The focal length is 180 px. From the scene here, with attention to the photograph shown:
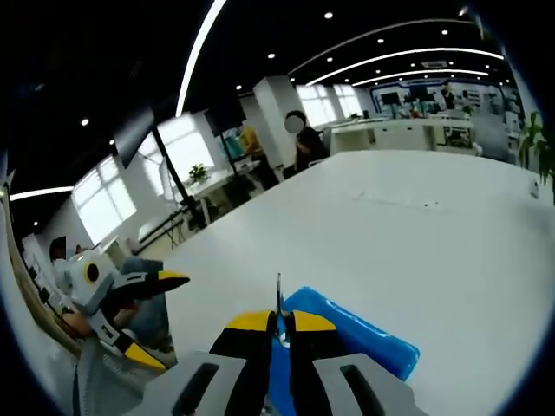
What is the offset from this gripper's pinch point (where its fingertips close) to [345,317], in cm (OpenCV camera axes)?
(6.6, 4.1, 4.3)

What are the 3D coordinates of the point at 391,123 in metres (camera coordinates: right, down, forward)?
(1.571, -1.382, 1.965)

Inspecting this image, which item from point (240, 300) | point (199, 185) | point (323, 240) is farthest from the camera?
point (199, 185)

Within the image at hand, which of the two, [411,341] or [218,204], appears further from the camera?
[218,204]

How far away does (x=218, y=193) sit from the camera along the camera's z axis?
2717 millimetres

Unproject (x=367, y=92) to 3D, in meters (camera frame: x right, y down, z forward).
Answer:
(3.018, -4.478, 4.653)

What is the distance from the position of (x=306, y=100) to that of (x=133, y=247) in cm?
584.8

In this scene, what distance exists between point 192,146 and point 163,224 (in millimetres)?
3657

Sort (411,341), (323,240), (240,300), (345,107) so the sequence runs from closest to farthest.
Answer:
1. (411,341)
2. (240,300)
3. (323,240)
4. (345,107)

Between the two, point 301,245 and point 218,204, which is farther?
point 218,204

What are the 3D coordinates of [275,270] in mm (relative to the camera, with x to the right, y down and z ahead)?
(-9, 97, 351)

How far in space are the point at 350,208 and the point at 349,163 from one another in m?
0.466

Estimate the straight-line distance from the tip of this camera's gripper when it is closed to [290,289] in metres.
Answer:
0.179

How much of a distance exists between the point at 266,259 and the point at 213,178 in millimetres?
2514

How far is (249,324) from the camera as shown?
8.0cm

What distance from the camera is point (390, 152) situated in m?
0.779

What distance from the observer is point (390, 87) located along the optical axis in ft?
12.492

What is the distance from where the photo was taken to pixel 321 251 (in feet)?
1.156

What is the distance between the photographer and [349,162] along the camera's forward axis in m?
0.825

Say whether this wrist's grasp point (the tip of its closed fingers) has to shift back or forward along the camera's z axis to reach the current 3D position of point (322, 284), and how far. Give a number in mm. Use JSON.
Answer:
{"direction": "forward", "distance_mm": 155}

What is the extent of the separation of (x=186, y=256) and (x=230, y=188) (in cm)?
220.9

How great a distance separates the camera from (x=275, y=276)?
337mm

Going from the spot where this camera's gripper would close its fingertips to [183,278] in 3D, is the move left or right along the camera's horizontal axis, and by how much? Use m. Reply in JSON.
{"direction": "left", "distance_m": 0.143}

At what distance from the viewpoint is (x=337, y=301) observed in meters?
0.242

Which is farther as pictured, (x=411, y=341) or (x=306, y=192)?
(x=306, y=192)

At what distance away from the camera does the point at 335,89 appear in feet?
15.471

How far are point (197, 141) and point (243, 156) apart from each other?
2.697 m
